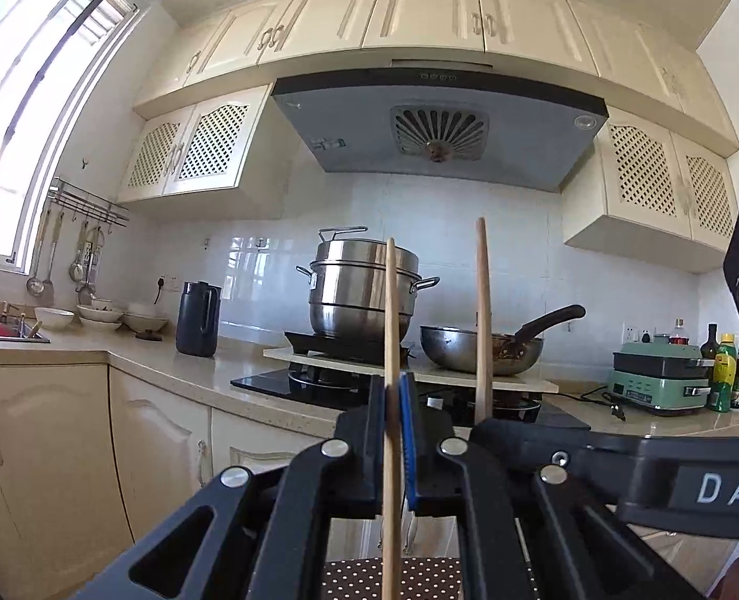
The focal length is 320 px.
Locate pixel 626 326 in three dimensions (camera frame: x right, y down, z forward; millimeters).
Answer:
(965, 100, 928)

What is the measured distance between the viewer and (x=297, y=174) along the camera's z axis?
1.24 m

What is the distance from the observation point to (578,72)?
25.00 inches

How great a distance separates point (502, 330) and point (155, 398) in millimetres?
1051

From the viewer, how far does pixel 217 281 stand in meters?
1.29

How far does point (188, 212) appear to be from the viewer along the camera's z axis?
1.20 metres

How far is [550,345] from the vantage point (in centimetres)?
98.5

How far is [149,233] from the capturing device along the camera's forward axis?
4.271 feet

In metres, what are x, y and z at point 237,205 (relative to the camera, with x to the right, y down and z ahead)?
(-0.498, -0.351, 1.099)

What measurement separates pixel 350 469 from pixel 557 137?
3.175 feet

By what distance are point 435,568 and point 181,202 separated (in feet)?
4.42

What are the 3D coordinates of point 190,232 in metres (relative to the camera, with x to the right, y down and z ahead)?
(-0.845, -0.316, 1.328)

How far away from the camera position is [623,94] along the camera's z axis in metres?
0.63

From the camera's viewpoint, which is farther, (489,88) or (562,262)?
(562,262)

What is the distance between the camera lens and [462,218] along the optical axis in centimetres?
109.1

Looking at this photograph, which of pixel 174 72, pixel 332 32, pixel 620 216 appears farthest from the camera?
pixel 174 72

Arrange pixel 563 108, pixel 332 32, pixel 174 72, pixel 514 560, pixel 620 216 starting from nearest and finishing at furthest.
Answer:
1. pixel 514 560
2. pixel 563 108
3. pixel 620 216
4. pixel 332 32
5. pixel 174 72

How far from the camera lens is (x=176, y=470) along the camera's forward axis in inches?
23.30

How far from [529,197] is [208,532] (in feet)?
4.12

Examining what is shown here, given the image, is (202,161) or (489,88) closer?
(489,88)

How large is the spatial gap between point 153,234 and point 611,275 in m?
2.04

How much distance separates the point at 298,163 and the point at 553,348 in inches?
48.25

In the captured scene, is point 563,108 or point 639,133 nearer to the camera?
point 563,108
